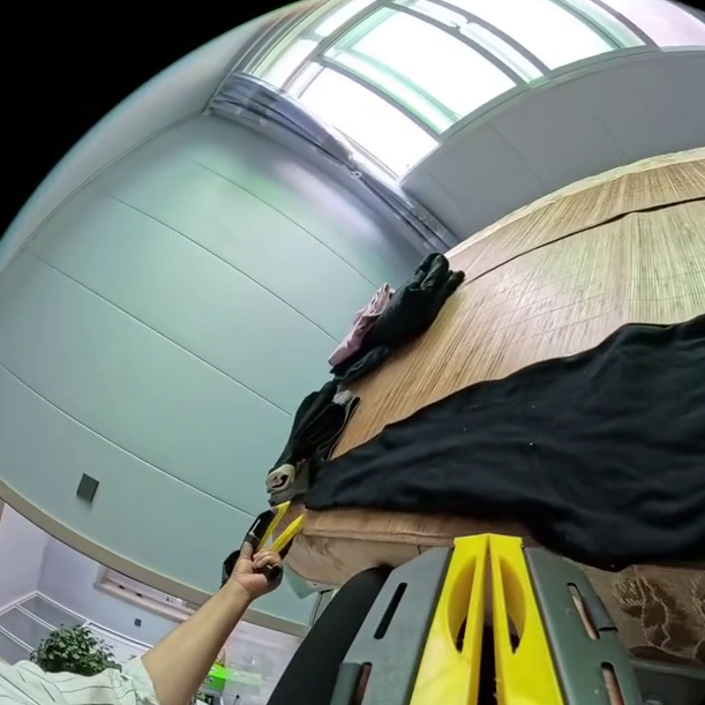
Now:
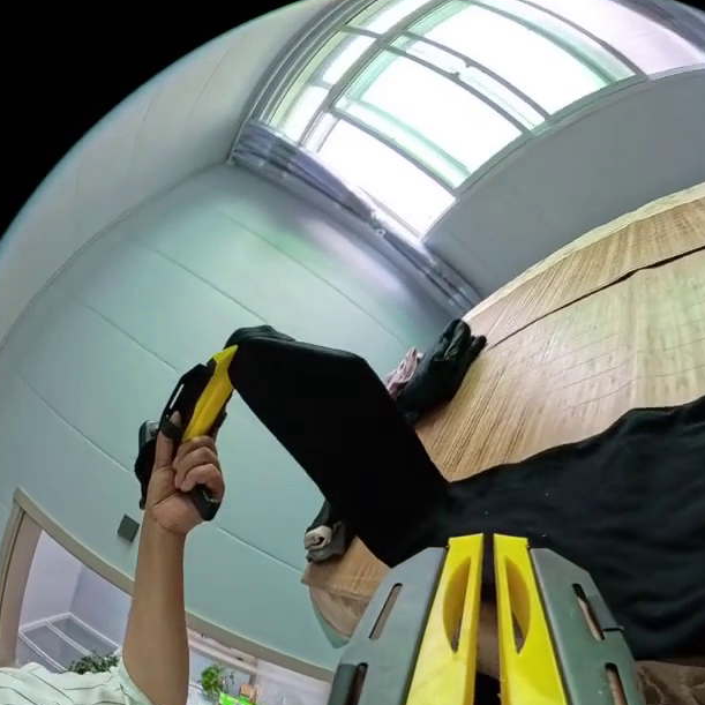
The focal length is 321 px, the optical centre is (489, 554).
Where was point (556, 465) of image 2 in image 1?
[543, 379]
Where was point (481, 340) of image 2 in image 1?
[459, 276]
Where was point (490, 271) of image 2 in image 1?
[470, 216]
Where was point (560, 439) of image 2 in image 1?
[546, 355]
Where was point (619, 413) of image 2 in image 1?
[611, 329]
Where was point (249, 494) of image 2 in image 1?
[212, 442]
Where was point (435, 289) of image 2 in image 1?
[410, 231]
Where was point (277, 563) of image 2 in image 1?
[239, 513]
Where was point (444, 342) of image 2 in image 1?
[420, 273]
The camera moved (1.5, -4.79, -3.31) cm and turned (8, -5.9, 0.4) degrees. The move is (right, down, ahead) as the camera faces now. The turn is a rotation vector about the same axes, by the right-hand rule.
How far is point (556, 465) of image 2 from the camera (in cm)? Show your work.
Match in image 1: (543, 379)
Lens distortion: too large to triangulate
Estimated depth ≈ 41.7 cm
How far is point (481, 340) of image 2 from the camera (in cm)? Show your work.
Match in image 1: (459, 276)
Lens distortion: too large to triangulate
Estimated depth ≈ 101.7 cm
